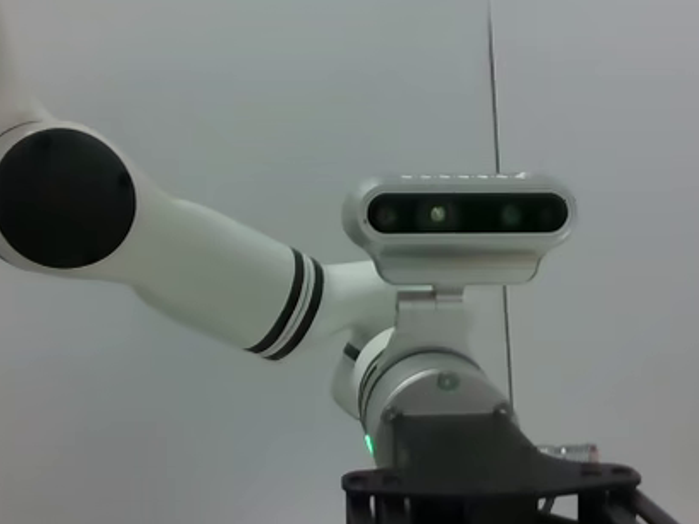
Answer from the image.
- pixel [265, 306] depth (from camera): 471 millimetres
- pixel [352, 163] depth (from camera): 707 millimetres
- pixel [190, 188] depth (from camera): 709 millimetres
- pixel [113, 371] depth (from camera): 727 millimetres
- pixel [271, 412] depth (from camera): 723 millimetres
- pixel [323, 110] depth (from camera): 705 millimetres
